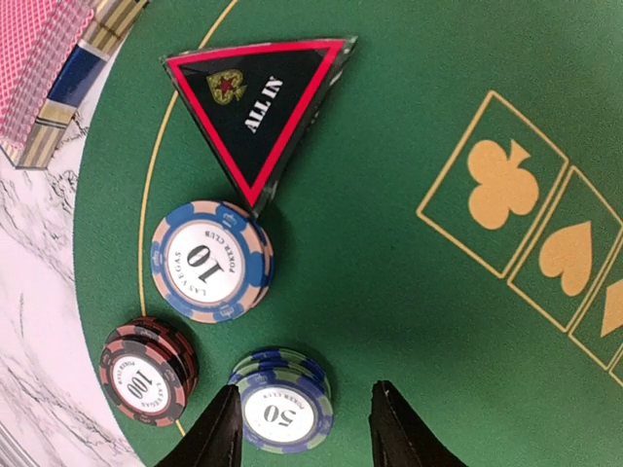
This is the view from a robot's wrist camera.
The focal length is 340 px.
Find the distance between the spot at x=82, y=391 and the camera. Give it in m.
=> 0.133
Estimate the true distance between the red-rimmed black triangle at x=258, y=98 and the spot at x=54, y=274. Give it in m.
=> 0.123
Quick sanity check: the spot at x=396, y=381 more than 0.05 m out from the camera? Answer yes or no.
=> Yes.
